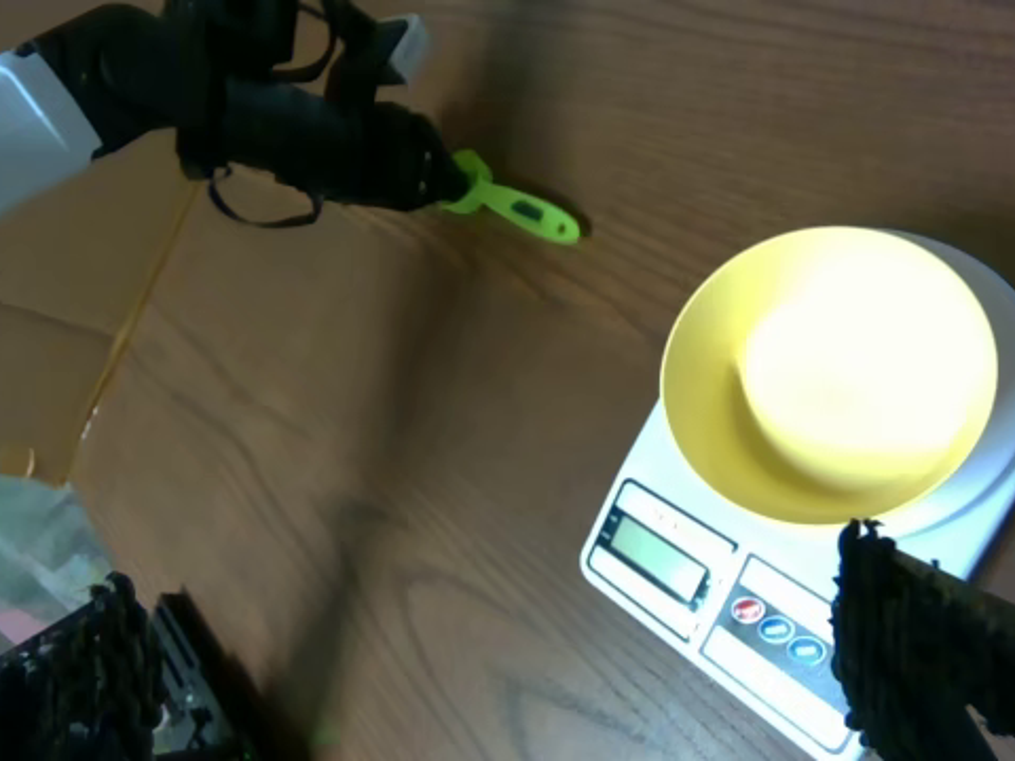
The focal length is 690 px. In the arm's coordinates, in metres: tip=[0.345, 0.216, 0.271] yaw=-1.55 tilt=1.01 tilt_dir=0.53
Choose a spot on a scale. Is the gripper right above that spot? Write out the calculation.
Scale: at (717, 571)
Going straight down, the gripper lands at: (861, 660)
Offset right in the image ≈ -0.051 m
Offset up in the image ≈ 0.039 m
Image right, in the arm's axes = (cos(yaw), sin(yaw)) = (cos(-1.55), sin(-1.55)) = (0.021, -1.000)
Image up, in the arm's axes = (-sin(yaw), cos(yaw)) = (1.000, 0.021)
Move = offset right × image right + offset up × image up = -0.051 × (0.021, -1.000) + 0.039 × (1.000, 0.021) = (0.038, 0.052) m
Target = tip + move = (0.345, 0.216) + (0.038, 0.052) = (0.383, 0.268) m
Distance to move = √(0.038² + 0.052²) = 0.064 m
Lined up (within 0.02 m)? 0.064 ≥ 0.02, so no
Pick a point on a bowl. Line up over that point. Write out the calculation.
Bowl: at (829, 373)
Going straight down, the gripper lands at: (861, 660)
Offset right in the image ≈ 0.018 m (measured in the arm's xy plane; from this camera angle, the point appears left of the landing spot)
Offset up in the image ≈ 0.114 m
Image right, in the arm's axes = (cos(yaw), sin(yaw)) = (cos(-1.55), sin(-1.55)) = (0.021, -1.000)
Image up, in the arm's axes = (-sin(yaw), cos(yaw)) = (1.000, 0.021)
Move = offset right × image right + offset up × image up = 0.018 × (0.021, -1.000) + 0.114 × (1.000, 0.021) = (0.114, -0.016) m
Target = tip + move = (0.345, 0.216) + (0.114, -0.016) = (0.459, 0.200) m
Distance to move = √(0.114² + (-0.016)²) = 0.115 m
Lined up before moving (within 0.02 m)? 0.115 ≥ 0.02, so no
